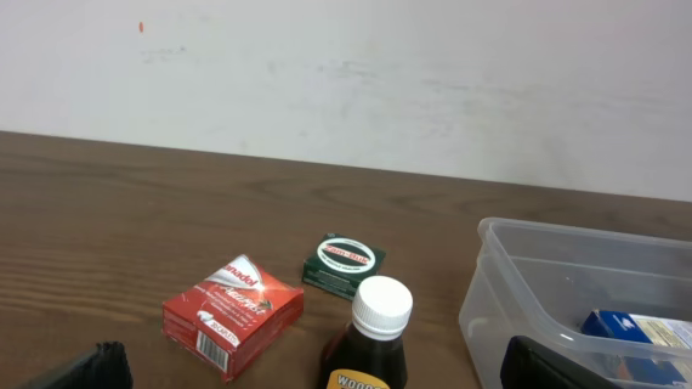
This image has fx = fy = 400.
Do you know how wide the red box at [226, 317] is?

8.0 centimetres

How much is the distance from the dark bottle at [361, 382] to the dark green Zam-Buk ointment box at [345, 261]?

15.7 centimetres

What's the white cap's width?

2.9 centimetres

What depth does the camera see the white cap at?

20.4 centimetres

Give the depth of the red box at [226, 317] relative to the camera.

28.1 centimetres

